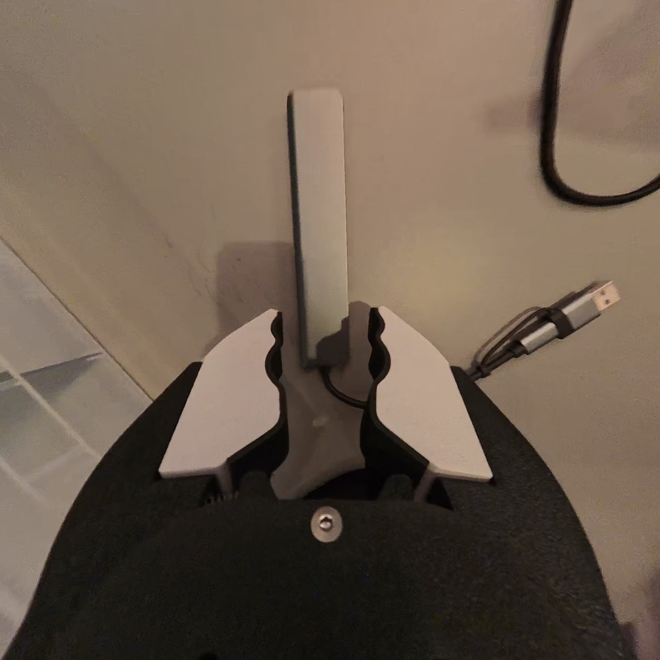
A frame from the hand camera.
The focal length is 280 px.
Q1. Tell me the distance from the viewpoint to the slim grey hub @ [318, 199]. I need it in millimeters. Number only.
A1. 144

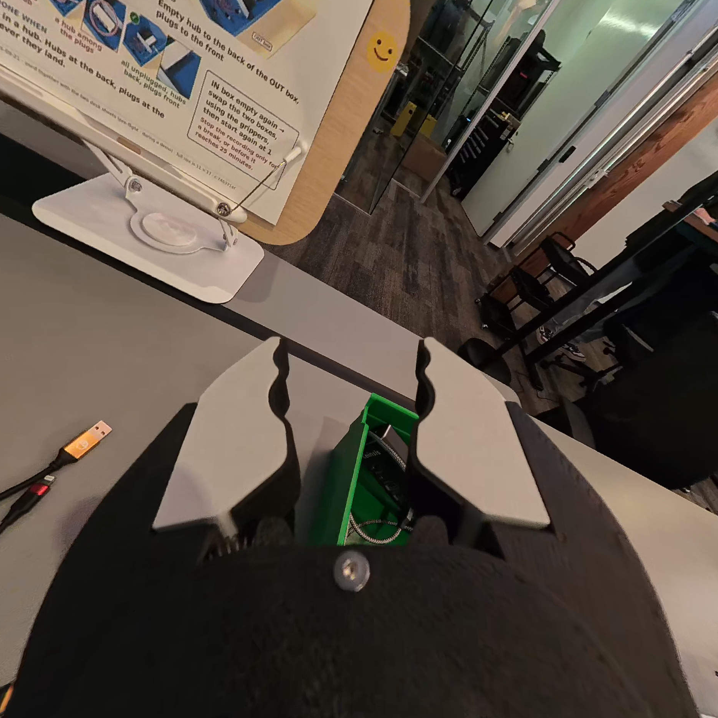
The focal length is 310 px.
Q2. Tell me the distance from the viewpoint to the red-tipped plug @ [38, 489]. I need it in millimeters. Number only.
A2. 213

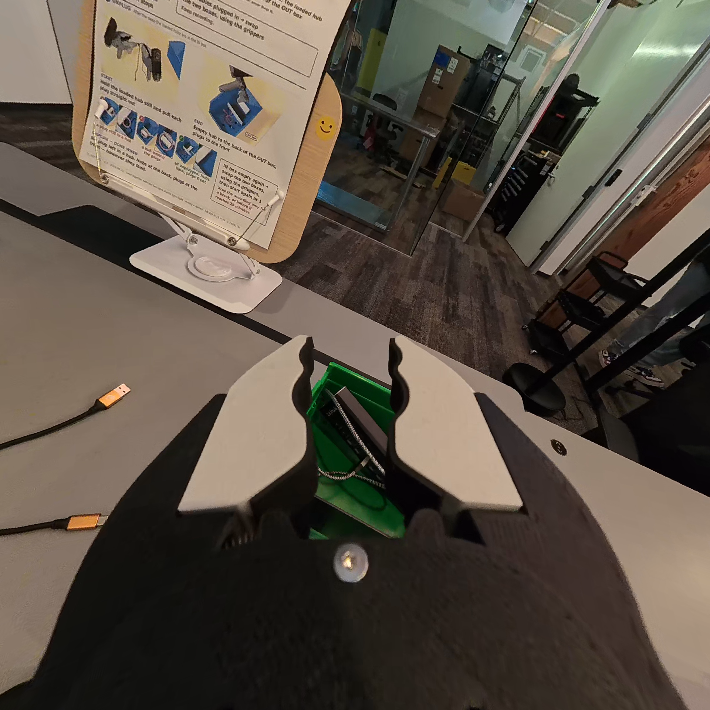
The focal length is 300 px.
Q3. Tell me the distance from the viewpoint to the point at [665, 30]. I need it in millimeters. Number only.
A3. 2868

